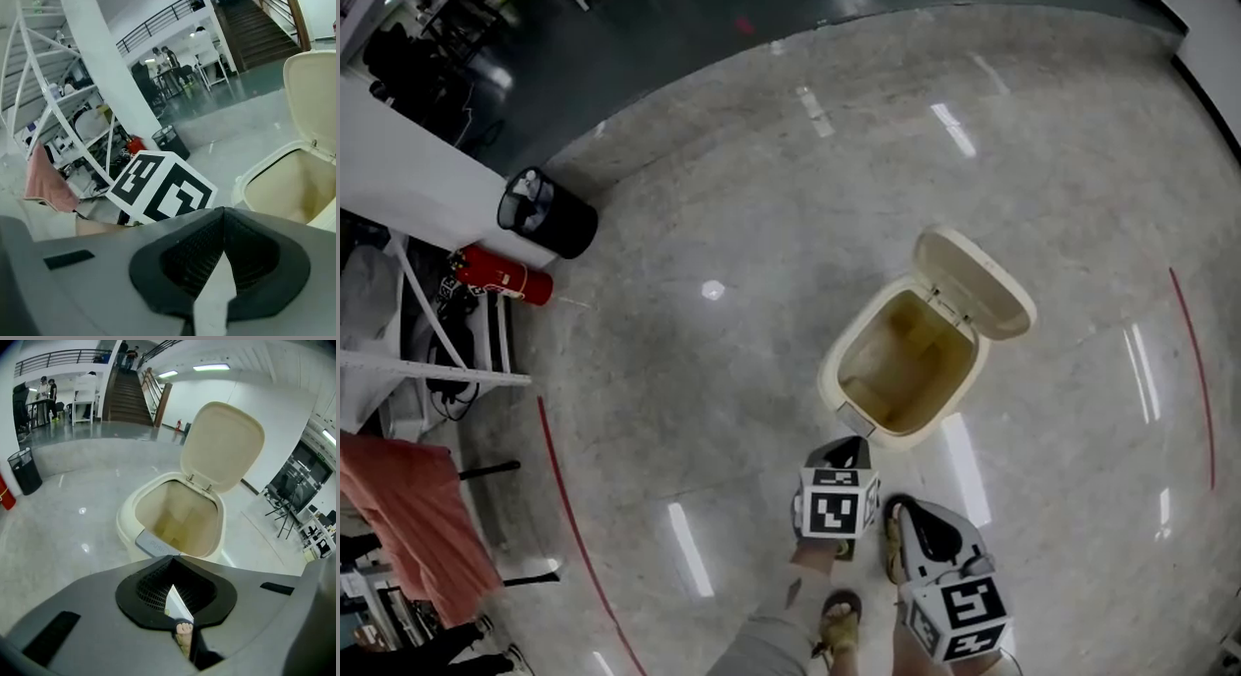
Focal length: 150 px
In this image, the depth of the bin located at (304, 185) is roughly 0.37 m.
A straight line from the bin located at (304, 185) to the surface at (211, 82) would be 2.48 m long.
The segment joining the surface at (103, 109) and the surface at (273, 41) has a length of 4.08 m.
